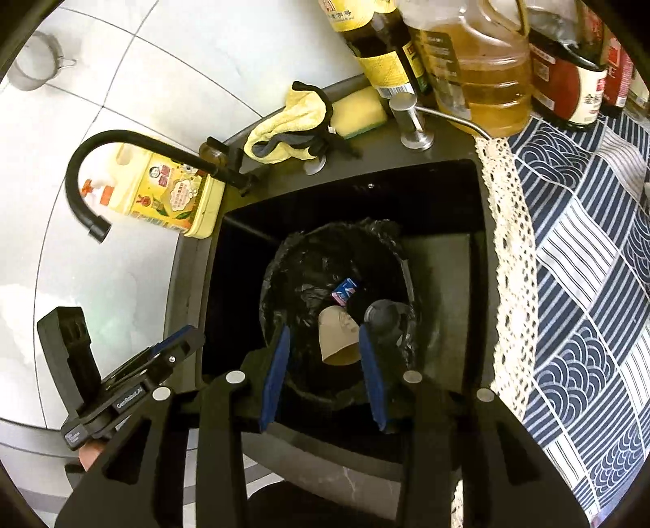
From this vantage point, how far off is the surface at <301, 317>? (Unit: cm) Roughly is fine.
43 centimeters
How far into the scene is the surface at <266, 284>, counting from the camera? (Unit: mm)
389 millimeters
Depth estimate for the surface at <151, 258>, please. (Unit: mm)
384 millimeters
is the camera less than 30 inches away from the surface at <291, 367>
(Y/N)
Y
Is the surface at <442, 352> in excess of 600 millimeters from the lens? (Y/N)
N
